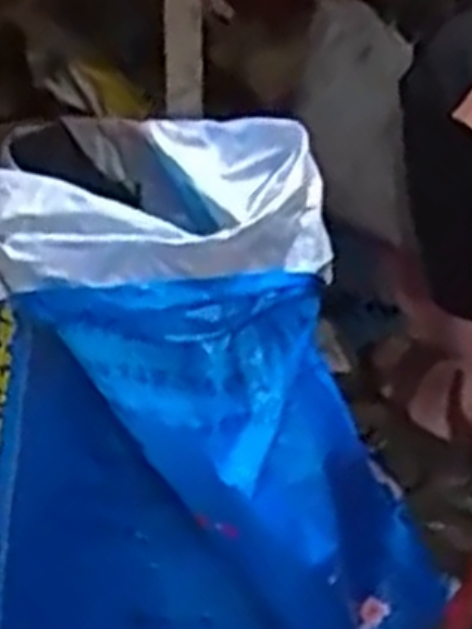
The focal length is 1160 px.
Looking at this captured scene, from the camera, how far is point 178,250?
924mm

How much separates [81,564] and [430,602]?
368mm

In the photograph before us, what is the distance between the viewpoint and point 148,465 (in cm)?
104.7

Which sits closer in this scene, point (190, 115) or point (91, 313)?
point (91, 313)

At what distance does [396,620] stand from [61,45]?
1088mm

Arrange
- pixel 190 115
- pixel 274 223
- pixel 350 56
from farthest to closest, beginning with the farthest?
1. pixel 350 56
2. pixel 190 115
3. pixel 274 223

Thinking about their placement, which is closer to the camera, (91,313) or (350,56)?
(91,313)

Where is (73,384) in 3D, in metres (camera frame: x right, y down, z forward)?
(-0.147, 0.064, 1.046)

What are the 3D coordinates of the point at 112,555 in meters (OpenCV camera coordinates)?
(-0.115, 0.224, 1.075)

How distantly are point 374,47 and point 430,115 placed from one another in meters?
0.404

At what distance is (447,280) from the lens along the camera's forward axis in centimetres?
112.9

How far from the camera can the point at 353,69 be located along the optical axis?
4.891 ft

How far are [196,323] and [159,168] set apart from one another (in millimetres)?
209

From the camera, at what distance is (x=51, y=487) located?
109.0cm

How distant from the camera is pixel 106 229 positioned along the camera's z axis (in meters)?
0.946

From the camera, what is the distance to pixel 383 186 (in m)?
1.475

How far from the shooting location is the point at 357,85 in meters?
1.486

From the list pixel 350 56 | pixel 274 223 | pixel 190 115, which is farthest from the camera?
pixel 350 56

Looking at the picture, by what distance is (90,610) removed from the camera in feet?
3.604

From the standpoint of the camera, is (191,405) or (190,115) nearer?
(191,405)

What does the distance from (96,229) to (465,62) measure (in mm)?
373

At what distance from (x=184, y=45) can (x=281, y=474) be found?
15.68 inches

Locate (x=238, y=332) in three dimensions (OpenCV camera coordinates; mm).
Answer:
(1, 15, 963)
